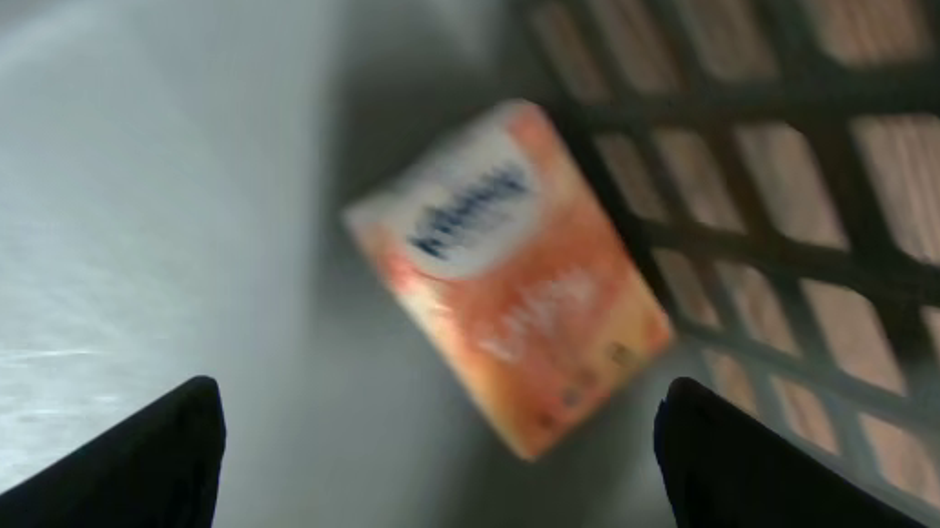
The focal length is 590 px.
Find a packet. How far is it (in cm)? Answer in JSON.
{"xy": [485, 235], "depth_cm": 14.2}
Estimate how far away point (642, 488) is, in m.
0.177
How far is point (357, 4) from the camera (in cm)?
14.6
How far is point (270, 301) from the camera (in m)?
0.151
